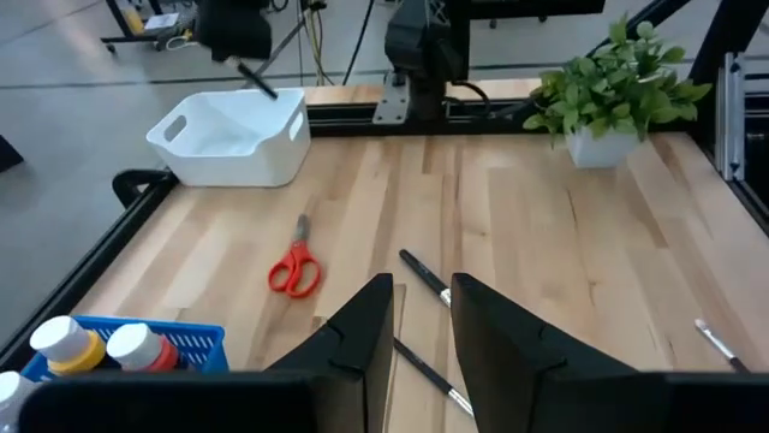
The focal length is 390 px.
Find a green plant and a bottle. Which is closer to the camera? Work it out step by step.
Green plant: pixel (615, 89), depth ≈ 41.3 cm
Bottle: pixel (73, 348), depth ≈ 27.8 cm
Comparison: 27.8 < 41.3
Closer: bottle
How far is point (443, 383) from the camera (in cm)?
31.7
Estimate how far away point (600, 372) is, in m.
0.057
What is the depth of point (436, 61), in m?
0.514
